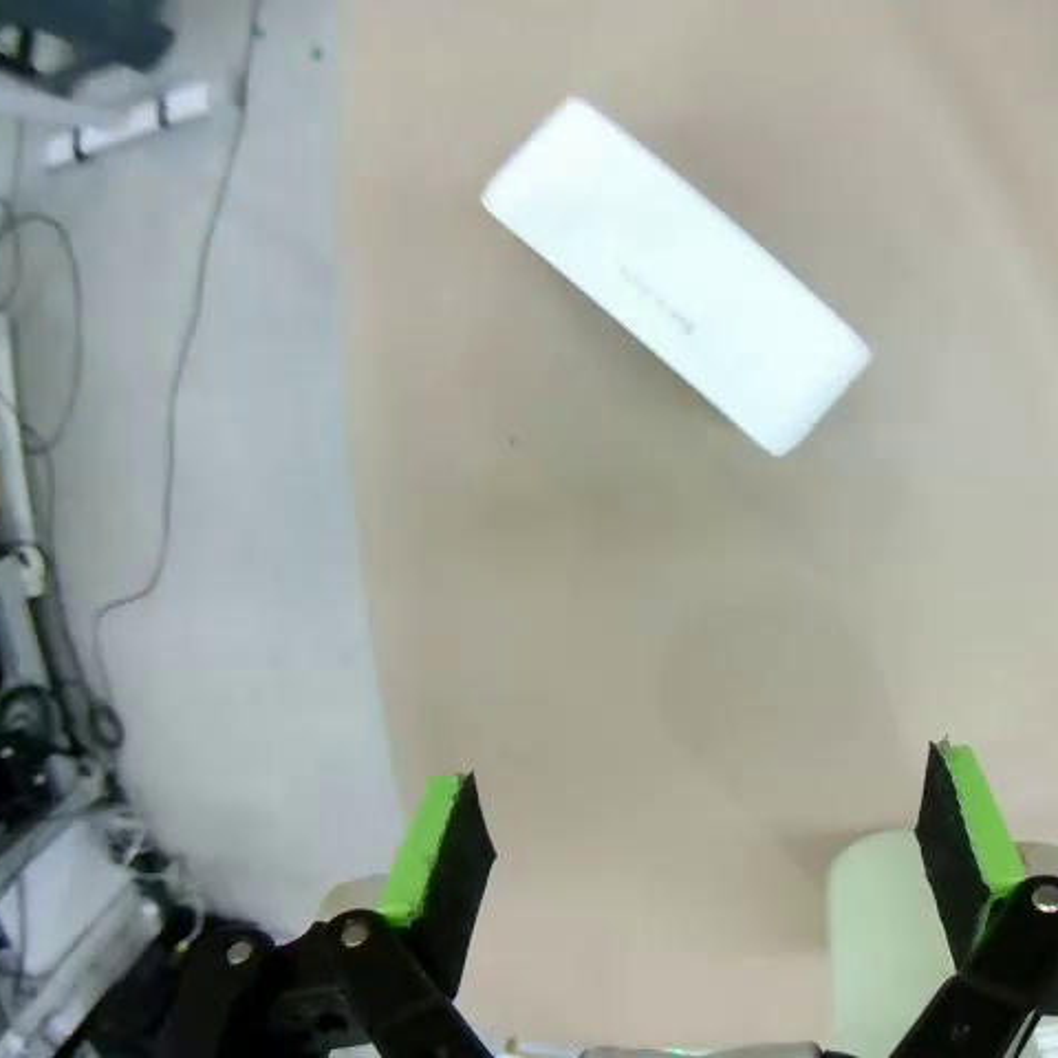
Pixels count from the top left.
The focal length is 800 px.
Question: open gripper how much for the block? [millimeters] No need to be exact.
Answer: 48

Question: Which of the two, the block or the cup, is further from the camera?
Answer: cup

